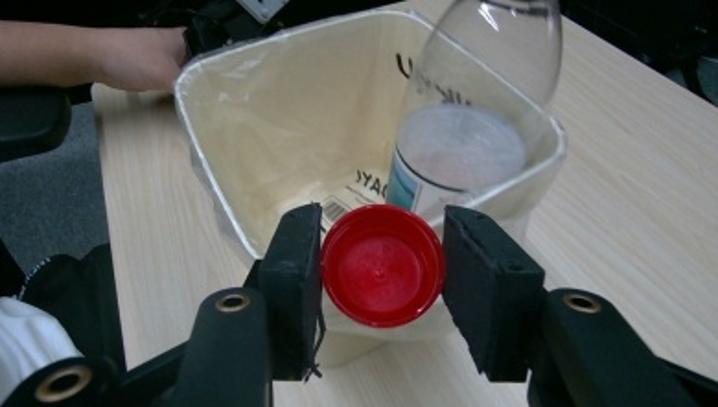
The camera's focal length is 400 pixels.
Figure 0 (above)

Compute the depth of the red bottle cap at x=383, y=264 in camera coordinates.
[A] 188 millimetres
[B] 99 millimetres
B
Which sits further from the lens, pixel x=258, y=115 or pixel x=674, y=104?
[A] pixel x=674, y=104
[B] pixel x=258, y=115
A
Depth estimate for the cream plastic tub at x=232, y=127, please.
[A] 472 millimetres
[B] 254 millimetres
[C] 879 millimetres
B
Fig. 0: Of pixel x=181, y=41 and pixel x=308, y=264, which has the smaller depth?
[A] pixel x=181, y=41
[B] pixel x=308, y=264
B
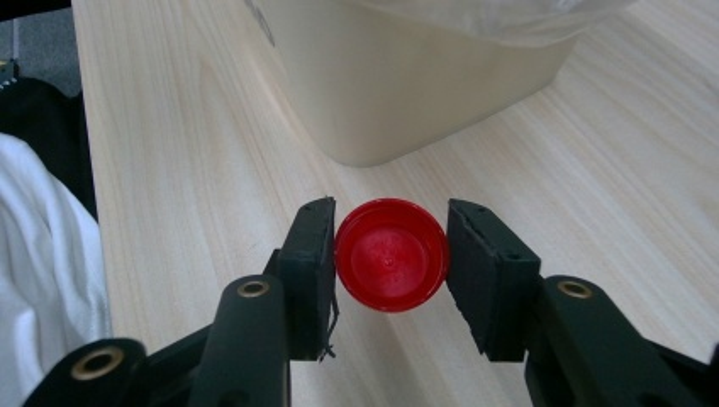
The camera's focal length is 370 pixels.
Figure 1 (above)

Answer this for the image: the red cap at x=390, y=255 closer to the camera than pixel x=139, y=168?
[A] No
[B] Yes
B
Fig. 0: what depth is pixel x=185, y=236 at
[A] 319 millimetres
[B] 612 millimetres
A
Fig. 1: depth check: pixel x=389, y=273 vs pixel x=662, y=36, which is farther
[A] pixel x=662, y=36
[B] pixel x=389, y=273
A
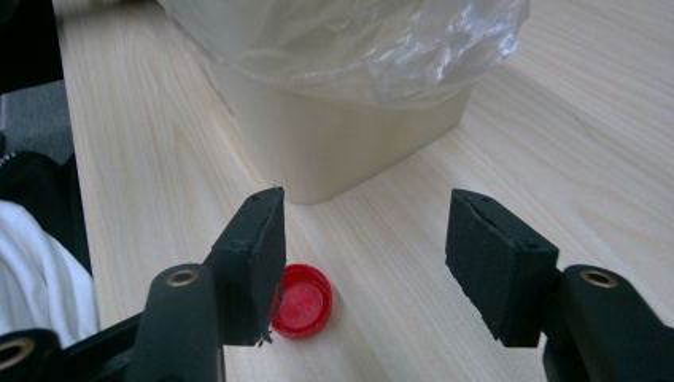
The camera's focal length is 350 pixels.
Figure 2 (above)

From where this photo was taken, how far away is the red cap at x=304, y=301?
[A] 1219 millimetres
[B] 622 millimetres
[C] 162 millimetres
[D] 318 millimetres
C
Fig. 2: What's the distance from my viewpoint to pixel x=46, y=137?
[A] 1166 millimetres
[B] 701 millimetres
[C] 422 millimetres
A
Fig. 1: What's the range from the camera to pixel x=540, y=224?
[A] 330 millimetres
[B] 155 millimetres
B
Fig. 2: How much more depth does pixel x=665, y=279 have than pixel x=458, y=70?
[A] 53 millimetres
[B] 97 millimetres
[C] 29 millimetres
C
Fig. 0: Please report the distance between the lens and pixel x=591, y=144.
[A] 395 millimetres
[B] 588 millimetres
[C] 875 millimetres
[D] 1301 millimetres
A
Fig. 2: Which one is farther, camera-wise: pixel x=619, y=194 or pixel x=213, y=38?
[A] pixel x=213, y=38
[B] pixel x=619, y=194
B
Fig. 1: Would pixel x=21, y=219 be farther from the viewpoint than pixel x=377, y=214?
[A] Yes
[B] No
A
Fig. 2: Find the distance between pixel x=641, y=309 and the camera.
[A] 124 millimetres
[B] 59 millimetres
B
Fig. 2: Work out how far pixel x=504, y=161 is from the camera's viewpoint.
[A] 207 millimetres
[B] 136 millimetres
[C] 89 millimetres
A
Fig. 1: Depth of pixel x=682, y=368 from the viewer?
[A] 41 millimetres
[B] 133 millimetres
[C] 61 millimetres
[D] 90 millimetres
C
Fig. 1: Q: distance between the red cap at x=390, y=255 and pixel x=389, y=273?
5 millimetres
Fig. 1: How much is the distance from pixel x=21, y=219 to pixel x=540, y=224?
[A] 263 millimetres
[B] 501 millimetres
A
